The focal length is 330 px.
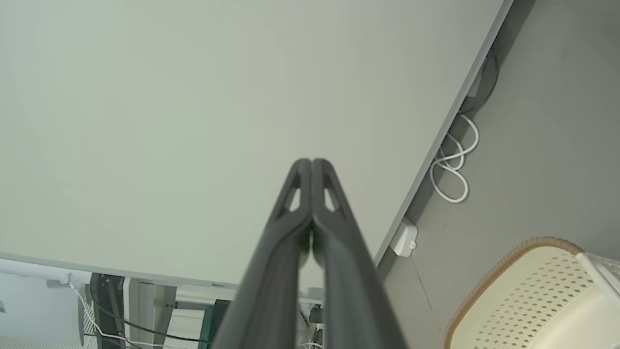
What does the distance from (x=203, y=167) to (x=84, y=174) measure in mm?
258

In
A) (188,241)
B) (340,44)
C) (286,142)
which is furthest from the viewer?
(188,241)

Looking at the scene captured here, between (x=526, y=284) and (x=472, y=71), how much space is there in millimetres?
430

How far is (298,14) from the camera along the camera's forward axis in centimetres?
57.6

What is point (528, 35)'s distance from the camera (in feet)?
2.065

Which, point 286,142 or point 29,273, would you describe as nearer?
point 286,142

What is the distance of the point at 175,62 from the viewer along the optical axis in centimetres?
60.3

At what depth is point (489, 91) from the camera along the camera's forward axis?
714mm

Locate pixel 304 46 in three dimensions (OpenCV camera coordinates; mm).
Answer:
(-10, -243, 609)

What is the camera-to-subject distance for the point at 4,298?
0.926 m

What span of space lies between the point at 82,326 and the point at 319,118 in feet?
3.239

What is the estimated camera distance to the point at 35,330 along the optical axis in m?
1.003

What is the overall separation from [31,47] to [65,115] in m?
0.135

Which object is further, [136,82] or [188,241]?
[188,241]

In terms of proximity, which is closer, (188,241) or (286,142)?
(286,142)

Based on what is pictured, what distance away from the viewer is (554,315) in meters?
0.478

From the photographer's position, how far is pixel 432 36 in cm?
62.0

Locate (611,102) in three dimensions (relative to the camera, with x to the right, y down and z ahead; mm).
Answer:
(446, -105, 459)

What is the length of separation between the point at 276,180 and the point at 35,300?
2.642 feet

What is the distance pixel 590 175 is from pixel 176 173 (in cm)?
76.5

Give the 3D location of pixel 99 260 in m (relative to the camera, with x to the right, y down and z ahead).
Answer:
(-0.545, 0.223, 0.864)

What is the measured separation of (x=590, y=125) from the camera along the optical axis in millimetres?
488

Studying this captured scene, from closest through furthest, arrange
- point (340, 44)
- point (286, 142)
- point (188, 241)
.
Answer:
point (340, 44)
point (286, 142)
point (188, 241)
